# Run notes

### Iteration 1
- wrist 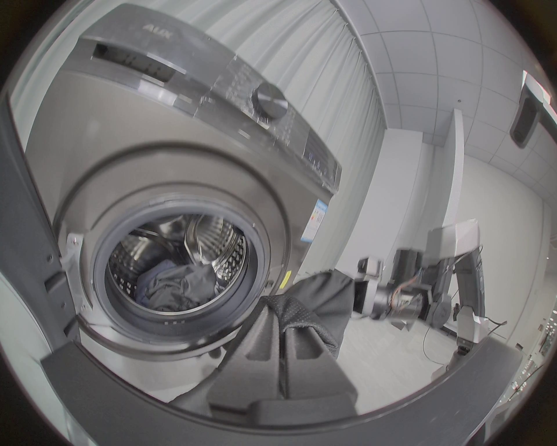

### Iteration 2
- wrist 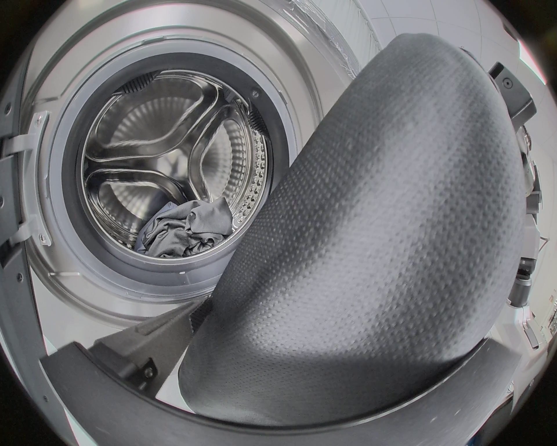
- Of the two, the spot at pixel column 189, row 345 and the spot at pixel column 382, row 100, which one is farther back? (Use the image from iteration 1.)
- the spot at pixel column 382, row 100
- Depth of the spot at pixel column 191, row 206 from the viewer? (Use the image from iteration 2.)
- approx. 308 mm
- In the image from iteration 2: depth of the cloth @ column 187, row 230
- approx. 257 mm
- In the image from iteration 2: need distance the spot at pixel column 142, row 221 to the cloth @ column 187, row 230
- approx. 212 mm
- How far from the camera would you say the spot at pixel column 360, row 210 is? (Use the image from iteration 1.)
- approx. 2286 mm
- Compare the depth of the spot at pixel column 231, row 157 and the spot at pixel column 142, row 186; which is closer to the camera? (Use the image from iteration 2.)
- the spot at pixel column 142, row 186
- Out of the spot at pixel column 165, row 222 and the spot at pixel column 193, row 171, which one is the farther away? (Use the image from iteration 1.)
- the spot at pixel column 165, row 222
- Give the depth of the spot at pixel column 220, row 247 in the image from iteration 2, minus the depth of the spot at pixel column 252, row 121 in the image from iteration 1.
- 95 mm
